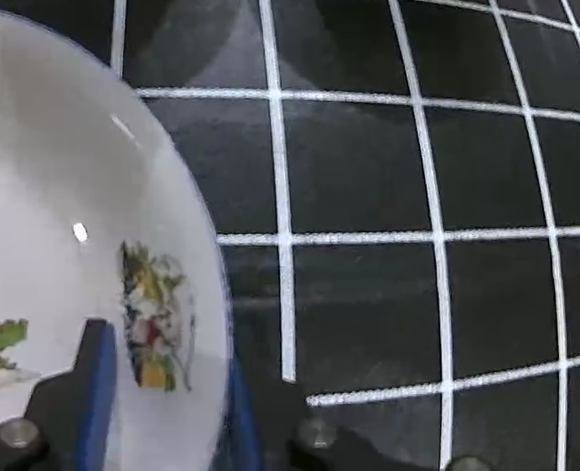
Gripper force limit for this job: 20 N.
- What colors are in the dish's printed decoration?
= Green, yellow, orange and red
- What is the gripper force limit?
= The gripper force limit is 20 N.
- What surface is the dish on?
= A dark surface with white grid lines
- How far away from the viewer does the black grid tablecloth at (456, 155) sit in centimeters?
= 17.3
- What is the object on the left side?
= It is a white dish with a colorful printed decoration.
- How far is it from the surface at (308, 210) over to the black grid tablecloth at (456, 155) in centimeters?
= 6.0
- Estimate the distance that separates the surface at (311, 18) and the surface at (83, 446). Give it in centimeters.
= 15.8
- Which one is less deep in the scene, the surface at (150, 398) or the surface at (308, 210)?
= surface at (150, 398)
